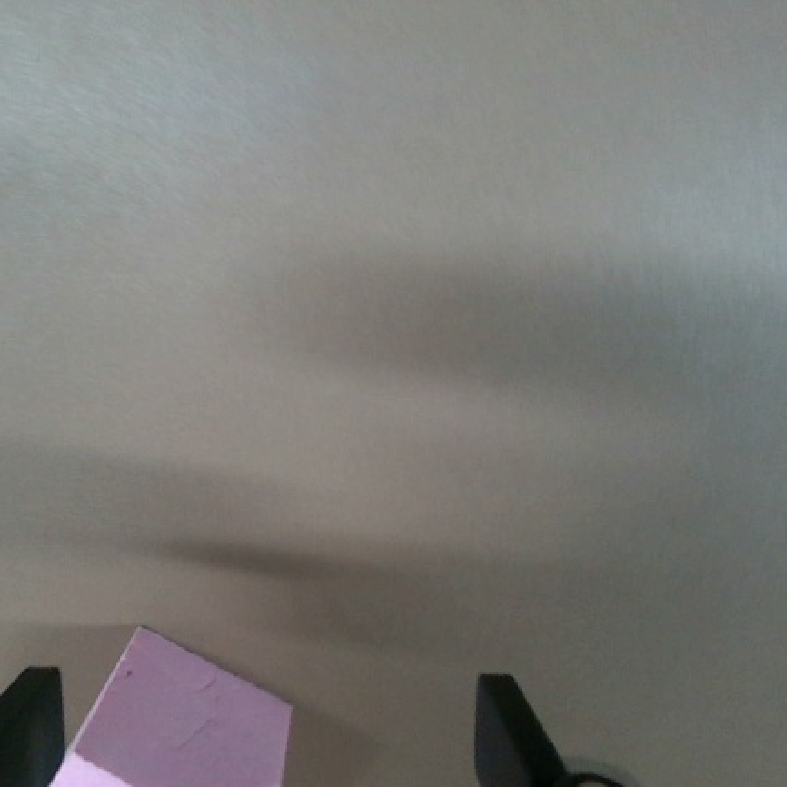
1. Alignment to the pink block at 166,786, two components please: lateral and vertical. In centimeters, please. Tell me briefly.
Approximately 3.0 centimeters left and 3.2 centimeters down.
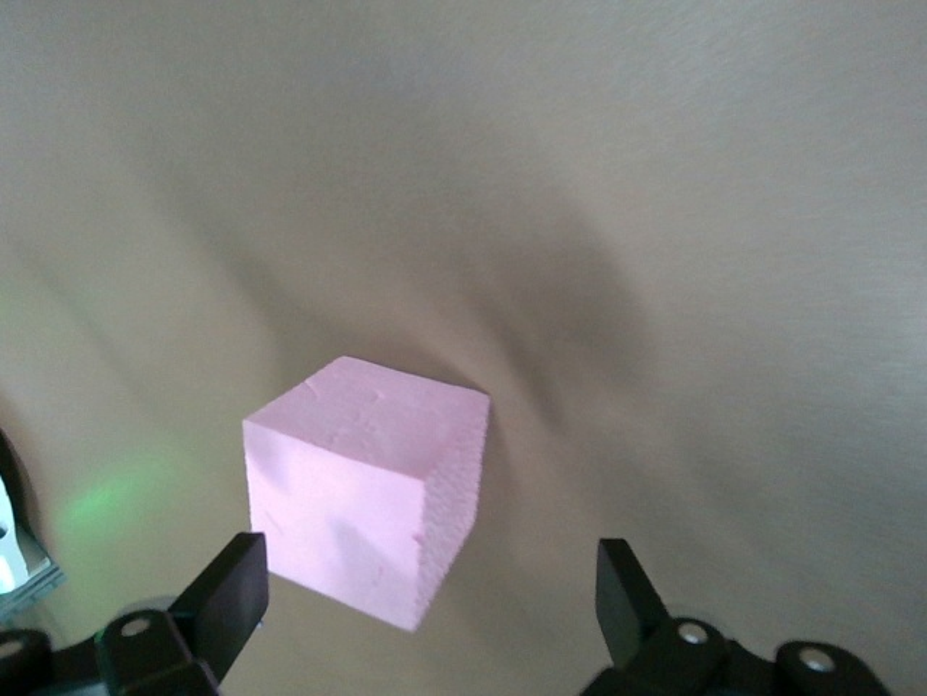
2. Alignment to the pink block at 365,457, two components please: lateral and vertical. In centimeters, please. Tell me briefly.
Approximately 2.0 centimeters left and 3.1 centimeters up.
